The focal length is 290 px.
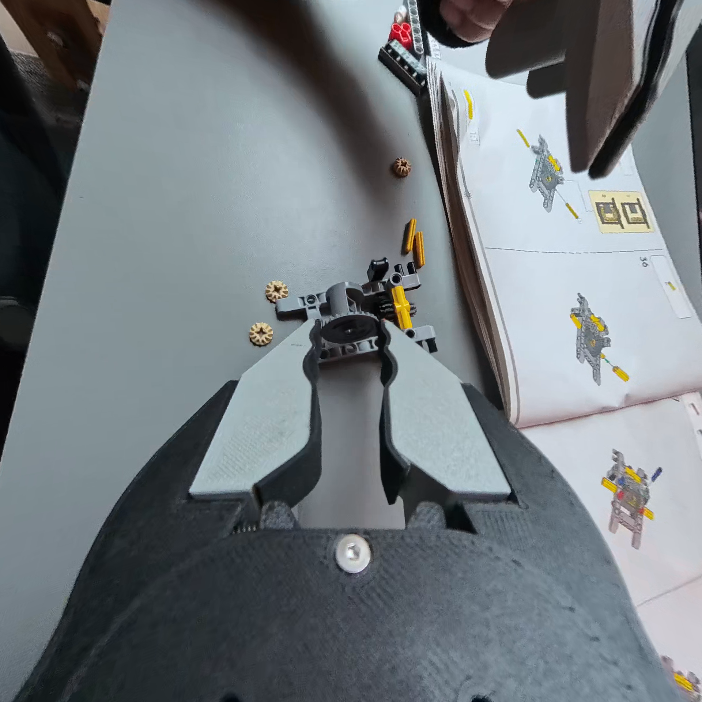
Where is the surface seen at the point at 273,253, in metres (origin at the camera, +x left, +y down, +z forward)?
(0.046, -0.058, 0.175)

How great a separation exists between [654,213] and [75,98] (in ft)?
4.235

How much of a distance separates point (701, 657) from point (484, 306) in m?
0.280

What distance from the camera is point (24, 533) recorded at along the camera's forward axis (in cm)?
12.9

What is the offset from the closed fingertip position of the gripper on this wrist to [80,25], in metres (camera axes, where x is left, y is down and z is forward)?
(0.606, -0.714, 0.506)

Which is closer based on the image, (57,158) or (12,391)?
(12,391)

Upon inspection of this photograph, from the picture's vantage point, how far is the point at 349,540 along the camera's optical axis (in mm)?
52

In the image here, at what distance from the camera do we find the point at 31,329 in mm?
171

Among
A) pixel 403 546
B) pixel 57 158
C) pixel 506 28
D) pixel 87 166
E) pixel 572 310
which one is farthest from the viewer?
pixel 57 158

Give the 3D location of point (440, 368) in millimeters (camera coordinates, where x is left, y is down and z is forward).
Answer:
(-31, 6, 101)

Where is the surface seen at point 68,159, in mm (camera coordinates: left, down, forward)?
(251, -169, 261)

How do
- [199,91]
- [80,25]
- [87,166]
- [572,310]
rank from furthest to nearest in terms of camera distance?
[80,25] → [572,310] → [199,91] → [87,166]

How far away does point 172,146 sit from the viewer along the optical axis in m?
0.170

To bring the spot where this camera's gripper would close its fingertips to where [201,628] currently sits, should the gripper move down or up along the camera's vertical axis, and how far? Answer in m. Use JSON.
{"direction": "down", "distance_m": 0.053}

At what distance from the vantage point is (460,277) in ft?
0.668

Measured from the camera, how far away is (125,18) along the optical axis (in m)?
0.174

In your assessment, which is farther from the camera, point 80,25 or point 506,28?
point 80,25

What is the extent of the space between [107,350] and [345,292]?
0.122m

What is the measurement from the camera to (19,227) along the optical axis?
176 millimetres

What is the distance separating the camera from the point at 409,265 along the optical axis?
181 mm

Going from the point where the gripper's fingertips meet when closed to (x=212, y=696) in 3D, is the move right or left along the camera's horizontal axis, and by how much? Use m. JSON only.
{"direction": "left", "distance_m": 0.017}

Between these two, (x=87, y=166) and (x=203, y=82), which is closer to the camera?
(x=87, y=166)

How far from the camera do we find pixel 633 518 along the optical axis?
0.666 feet

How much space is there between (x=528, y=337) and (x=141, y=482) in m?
0.211

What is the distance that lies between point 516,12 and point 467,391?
0.157 meters

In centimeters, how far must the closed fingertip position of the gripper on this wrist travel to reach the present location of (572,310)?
17.2

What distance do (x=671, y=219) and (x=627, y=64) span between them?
0.860 feet
